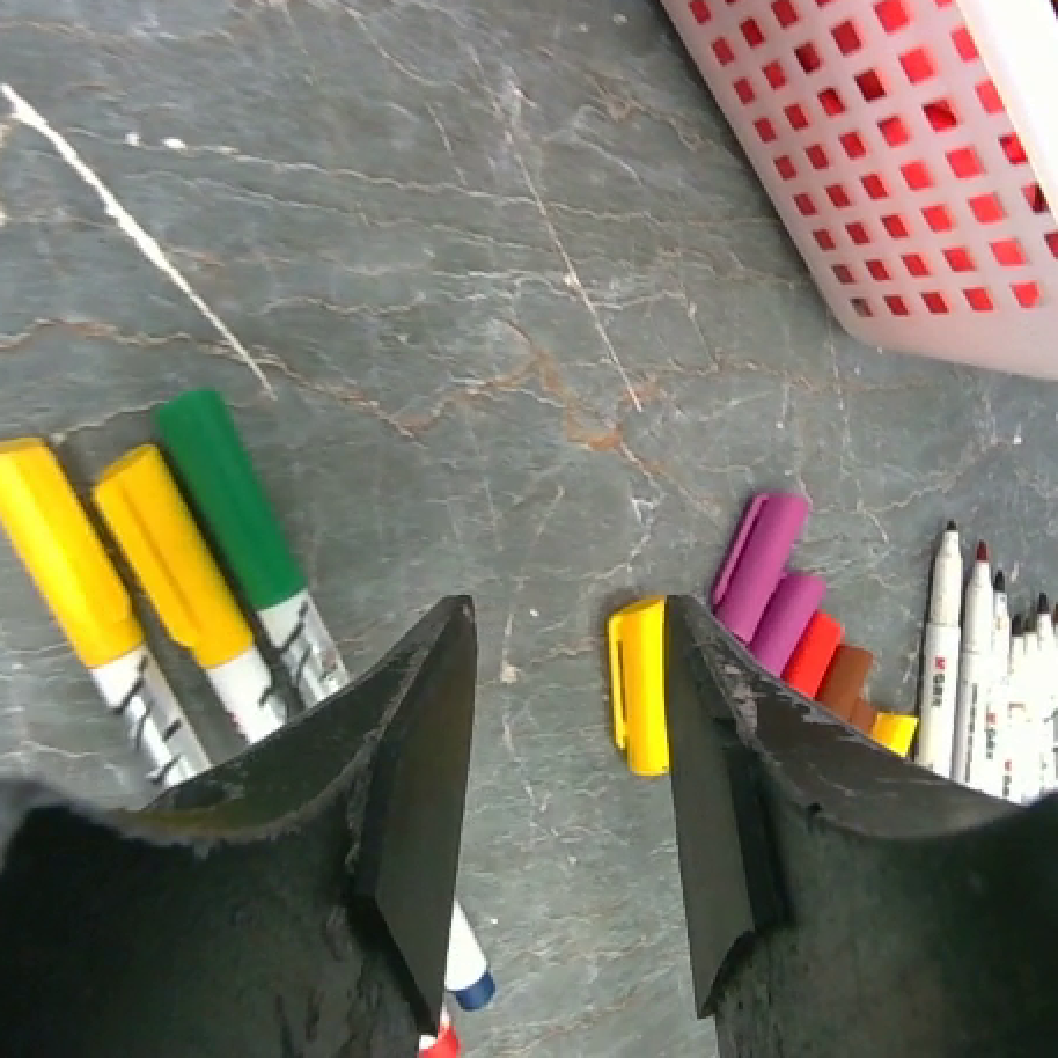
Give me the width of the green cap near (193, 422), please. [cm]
1.1 cm
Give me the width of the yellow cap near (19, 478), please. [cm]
1.2 cm
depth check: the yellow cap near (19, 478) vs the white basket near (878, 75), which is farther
the white basket
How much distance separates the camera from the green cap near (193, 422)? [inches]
6.3 in
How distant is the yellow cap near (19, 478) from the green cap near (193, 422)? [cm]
2.9 cm
